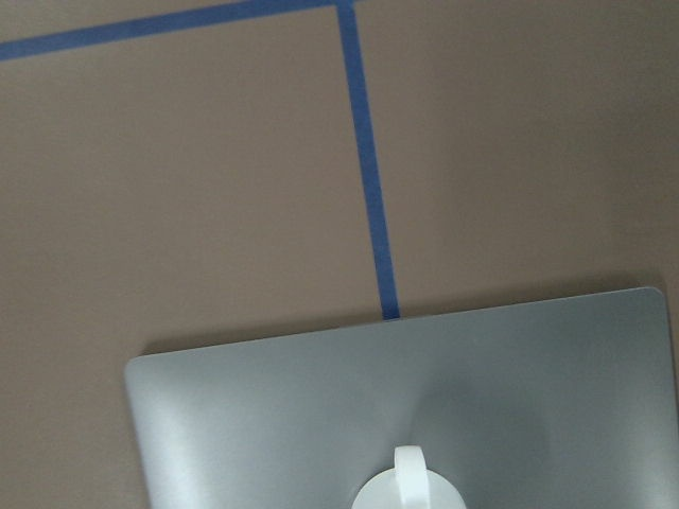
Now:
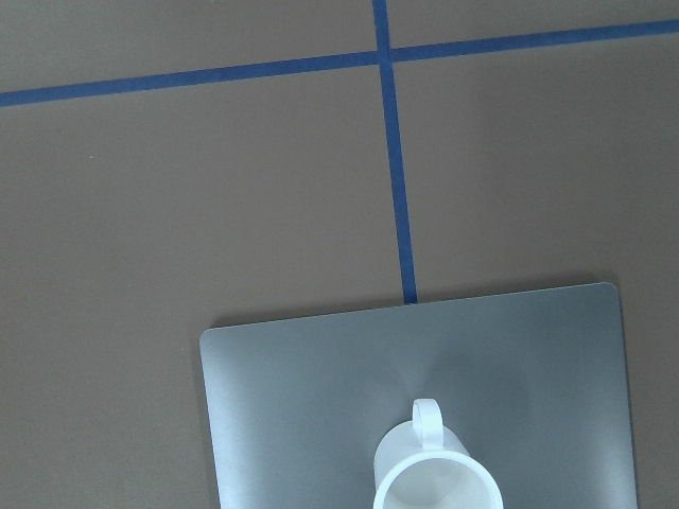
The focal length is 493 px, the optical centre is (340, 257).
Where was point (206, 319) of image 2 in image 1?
[134, 345]
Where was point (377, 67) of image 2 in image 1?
[333, 9]
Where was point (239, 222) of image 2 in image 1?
[167, 221]
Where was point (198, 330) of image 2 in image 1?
[124, 358]
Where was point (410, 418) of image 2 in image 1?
[392, 466]
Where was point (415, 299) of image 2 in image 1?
[397, 314]
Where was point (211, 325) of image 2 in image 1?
[141, 351]
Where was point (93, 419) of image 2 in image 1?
[8, 468]
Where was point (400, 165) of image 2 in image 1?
[371, 140]
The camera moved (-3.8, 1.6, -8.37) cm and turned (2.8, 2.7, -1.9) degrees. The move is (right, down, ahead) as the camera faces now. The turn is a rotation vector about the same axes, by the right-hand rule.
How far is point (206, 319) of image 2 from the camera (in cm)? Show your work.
Same point in image 1: (134, 345)
Lens distortion: small
With the camera's turn undone = (134, 345) rotated by (-2.8, -2.7, 1.9) degrees = (101, 365)
Disparity in x = 101 - 206 = -105 px
Pixels from centre = 101 - 340 = -239 px
Depth = (focal length * move right - pixels from centre * move ahead) / disparity = (493 * (-3.8) - (-239) * (-8.37)) / (-105) = (-1873.4 - 2000.43) / (-105) = -3873.83 / (-105) = 36.9 cm
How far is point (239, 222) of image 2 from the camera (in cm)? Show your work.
Same point in image 1: (167, 221)
Lens distortion: small
With the camera's turn undone = (167, 221) rotated by (-2.8, -2.7, 1.9) degrees = (142, 239)
Disparity in x = 142 - 239 = -97 px
Pixels from centre = 142 - 340 = -198 px
Depth = (focal length * move right - pixels from centre * move ahead) / disparity = (493 * (-3.8) - (-198) * (-8.37)) / (-97) = (-1873.4 - 1657.26) / (-97) = -3530.66 / (-97) = 36.4 cm
